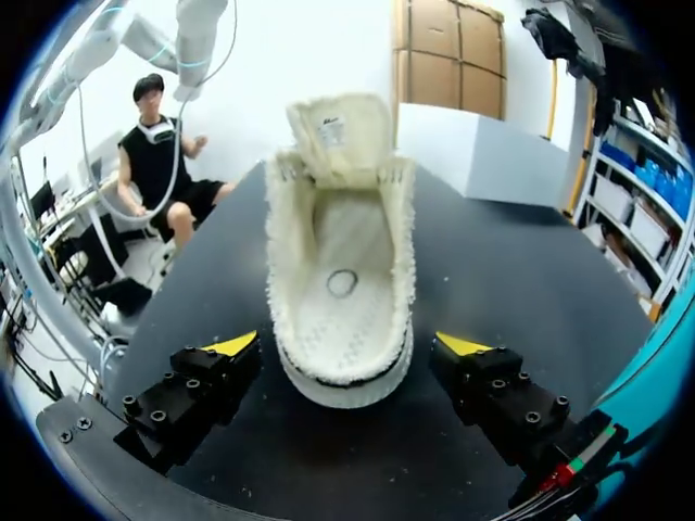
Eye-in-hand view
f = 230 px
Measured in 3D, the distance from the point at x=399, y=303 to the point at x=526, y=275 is 18.2 cm.
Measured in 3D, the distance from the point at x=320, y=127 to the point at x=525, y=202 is 40.3 cm.
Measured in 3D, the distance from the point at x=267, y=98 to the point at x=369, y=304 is 153.3 cm.
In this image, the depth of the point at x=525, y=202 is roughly 34.3 cm.
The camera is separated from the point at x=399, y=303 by 10.4 cm.
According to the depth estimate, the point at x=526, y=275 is 18.8 cm from the camera.
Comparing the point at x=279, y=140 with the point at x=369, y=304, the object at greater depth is the point at x=279, y=140.
